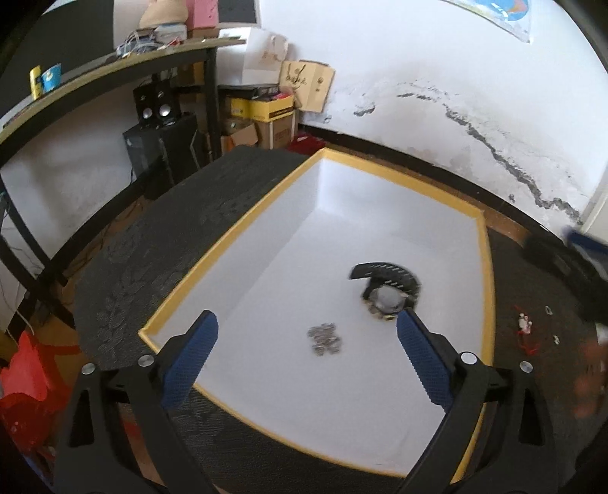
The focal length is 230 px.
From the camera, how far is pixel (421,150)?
roughly 1301 millimetres

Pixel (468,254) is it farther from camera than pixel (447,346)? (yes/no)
yes

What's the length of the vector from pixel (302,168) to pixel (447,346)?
roughly 242 millimetres

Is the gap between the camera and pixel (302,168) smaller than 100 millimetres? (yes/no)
no

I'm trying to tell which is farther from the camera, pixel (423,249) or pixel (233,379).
pixel (423,249)

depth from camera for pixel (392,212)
roughly 311 millimetres

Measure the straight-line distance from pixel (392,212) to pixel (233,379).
roughly 289 millimetres

